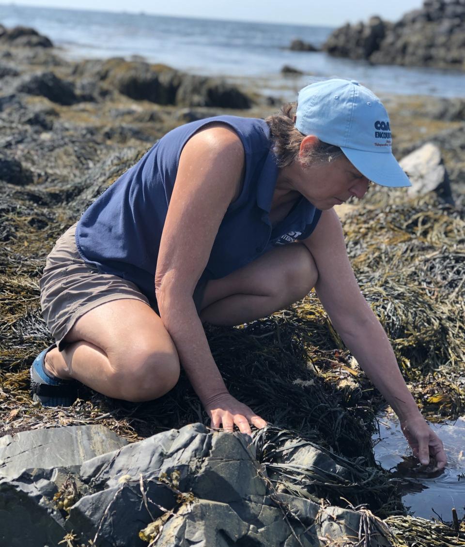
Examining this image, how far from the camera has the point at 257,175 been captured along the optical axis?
228 centimetres

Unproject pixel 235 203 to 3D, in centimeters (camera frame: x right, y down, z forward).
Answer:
(1, -26, 230)

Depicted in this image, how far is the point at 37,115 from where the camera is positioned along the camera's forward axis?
777 cm

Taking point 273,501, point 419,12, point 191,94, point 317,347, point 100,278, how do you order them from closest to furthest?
point 273,501 → point 100,278 → point 317,347 → point 191,94 → point 419,12

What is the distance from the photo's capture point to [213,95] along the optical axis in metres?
13.2

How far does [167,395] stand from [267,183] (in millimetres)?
923

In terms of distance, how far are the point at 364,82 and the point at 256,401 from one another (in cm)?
2240

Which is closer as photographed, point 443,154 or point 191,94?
point 443,154

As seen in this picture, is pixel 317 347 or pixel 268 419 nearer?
pixel 268 419

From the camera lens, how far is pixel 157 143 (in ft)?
8.23

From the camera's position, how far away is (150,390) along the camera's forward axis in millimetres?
2217

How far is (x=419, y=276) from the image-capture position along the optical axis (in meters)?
3.98

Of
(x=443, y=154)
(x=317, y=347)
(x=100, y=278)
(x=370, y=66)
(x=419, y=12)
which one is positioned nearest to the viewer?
(x=100, y=278)

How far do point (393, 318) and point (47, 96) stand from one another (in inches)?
347

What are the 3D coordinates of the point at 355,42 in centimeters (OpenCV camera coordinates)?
(831, -1558, 4181)

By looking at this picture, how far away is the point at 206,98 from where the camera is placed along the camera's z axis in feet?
42.8

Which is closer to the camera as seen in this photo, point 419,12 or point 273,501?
point 273,501

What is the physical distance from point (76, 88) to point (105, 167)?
7.45m

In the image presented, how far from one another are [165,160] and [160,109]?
376 inches

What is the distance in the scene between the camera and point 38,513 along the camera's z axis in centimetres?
172

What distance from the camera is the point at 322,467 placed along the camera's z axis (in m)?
2.09

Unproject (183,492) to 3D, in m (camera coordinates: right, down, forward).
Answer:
(-0.14, 0.61, 1.74)

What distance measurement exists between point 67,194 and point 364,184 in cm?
316
